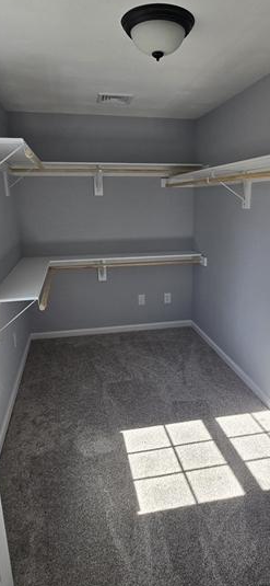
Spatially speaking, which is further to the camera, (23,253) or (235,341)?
(23,253)

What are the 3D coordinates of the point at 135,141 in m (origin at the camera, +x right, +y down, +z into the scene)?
(0.00, -1.52, 3.67)

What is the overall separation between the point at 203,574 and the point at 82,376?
186 centimetres

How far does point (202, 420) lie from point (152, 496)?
2.44ft

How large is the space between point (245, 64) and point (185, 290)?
2401 millimetres

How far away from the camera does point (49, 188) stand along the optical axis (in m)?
3.61

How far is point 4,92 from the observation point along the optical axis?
108 inches

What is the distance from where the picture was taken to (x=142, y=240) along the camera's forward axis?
12.9 feet

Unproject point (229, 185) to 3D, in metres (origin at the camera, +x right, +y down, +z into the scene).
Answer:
(0.80, -0.91, 3.07)

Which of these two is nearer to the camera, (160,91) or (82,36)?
(82,36)

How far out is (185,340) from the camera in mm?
3867

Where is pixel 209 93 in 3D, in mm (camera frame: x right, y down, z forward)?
(572, -1527, 2773)

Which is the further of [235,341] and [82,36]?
[235,341]

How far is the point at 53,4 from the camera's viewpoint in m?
1.53

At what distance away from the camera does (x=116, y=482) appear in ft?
6.68

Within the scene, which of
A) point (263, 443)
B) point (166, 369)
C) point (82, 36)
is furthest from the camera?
point (166, 369)

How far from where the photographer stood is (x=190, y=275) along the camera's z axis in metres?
4.11

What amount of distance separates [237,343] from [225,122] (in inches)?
73.2

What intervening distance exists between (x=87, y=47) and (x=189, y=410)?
2.35 meters

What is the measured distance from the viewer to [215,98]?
2898 mm

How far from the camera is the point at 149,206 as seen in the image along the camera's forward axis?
3.86 m

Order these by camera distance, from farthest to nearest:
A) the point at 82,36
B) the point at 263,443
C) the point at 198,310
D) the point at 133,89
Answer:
the point at 198,310 > the point at 133,89 > the point at 263,443 > the point at 82,36

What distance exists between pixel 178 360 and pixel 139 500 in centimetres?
161
